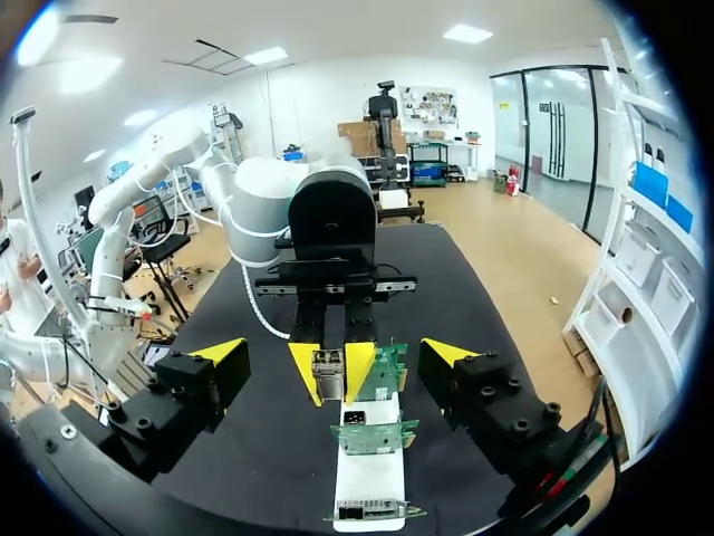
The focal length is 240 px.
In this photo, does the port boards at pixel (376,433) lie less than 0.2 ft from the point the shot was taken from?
no

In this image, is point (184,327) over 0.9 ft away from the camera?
yes

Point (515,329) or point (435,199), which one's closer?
Point (515,329), I think.

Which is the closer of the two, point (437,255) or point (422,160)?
Pretty sure it's point (437,255).

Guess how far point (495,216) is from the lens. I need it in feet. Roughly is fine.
That's 8 ft.

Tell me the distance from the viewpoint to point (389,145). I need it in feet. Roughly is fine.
Roughly 7 ft.

